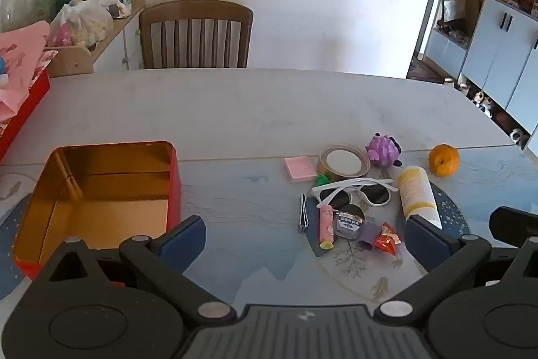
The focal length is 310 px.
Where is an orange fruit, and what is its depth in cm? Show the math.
Location: (444, 159)
Opposite edges: (443, 143), (443, 177)
Apparent span = 177 - 143 = 34 px
Actual span ≈ 5.4 cm
Depth = focal length * actual span / apparent span = 310 * 5.4 / 34 = 49.2 cm
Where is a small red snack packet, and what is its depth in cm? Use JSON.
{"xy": [387, 239], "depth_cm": 34.5}
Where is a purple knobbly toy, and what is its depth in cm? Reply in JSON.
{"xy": [383, 150], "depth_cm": 45.4}
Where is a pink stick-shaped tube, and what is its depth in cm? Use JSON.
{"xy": [327, 227], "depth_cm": 35.9}
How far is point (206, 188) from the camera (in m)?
0.40
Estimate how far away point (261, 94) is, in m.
0.60
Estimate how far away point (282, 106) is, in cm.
57.9
